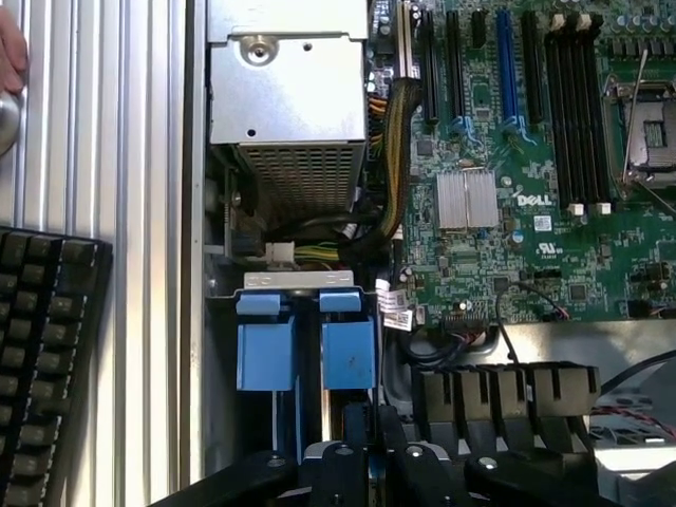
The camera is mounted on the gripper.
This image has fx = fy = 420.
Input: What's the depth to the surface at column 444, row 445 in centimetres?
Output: ~22 cm
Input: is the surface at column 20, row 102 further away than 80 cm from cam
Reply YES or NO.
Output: NO
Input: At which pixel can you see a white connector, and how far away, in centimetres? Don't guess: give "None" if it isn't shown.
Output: column 280, row 255, 22 cm
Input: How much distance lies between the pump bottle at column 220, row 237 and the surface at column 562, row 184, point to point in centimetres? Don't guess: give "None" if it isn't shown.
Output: None
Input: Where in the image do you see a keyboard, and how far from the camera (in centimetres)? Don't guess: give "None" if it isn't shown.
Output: column 42, row 350, 28 cm
